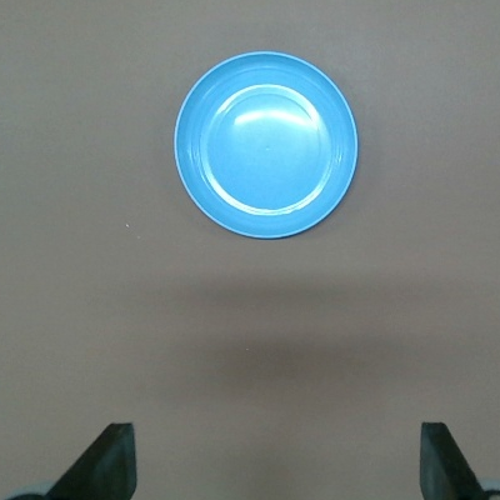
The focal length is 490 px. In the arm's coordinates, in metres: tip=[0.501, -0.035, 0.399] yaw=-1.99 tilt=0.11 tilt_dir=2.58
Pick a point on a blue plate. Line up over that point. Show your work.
Blue plate: at (266, 145)
Where the gripper would land: (306, 235)
Offset right in the picture ≈ -0.042 m
Offset up in the picture ≈ 0.103 m
Picture right, in the arm's axes = (cos(yaw), sin(yaw)) = (cos(-1.99), sin(-1.99)) = (-0.407, -0.913)
Picture up, in the arm's axes = (-sin(yaw), cos(yaw)) = (0.913, -0.407)
Move = offset right × picture right + offset up × picture up = -0.042 × (-0.407, -0.913) + 0.103 × (0.913, -0.407) = (0.111, -0.004) m
Target = tip + move = (0.501, -0.035) + (0.111, -0.004) = (0.612, -0.039) m
Length of the move = √(0.111² + (-0.004)²) = 0.111 m
Lined up to begin with (within 0.02 m)? 0.111 ≥ 0.02, so no
